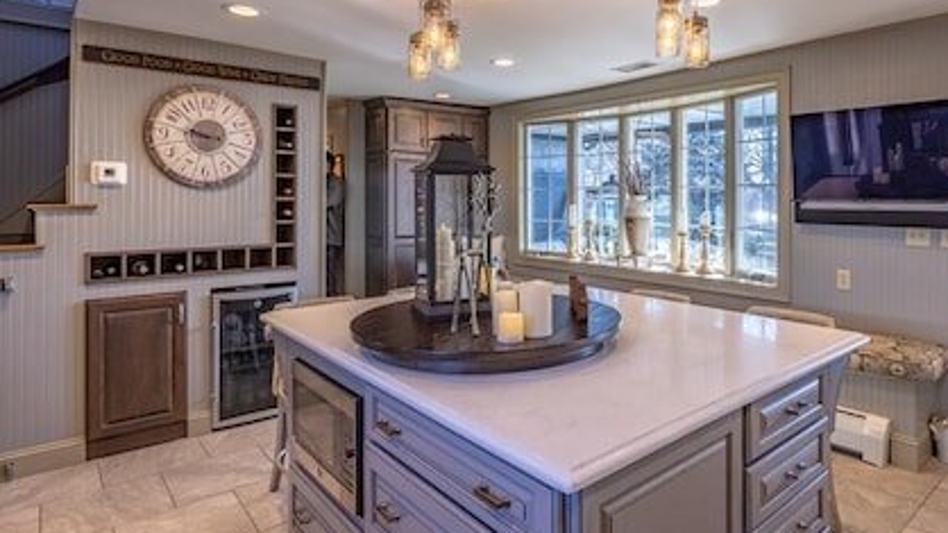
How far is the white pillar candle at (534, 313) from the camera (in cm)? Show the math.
Opposite edges: (536, 280), (535, 339)
Real span ≈ 18.0 cm
Span in the image = √((536 - 535)² + (339 - 280)²) = 59 px
Focal length ≈ 580 px
Distance = focal length × real span / span in the image = 580 × 18.0 / 59 = 176.9 cm
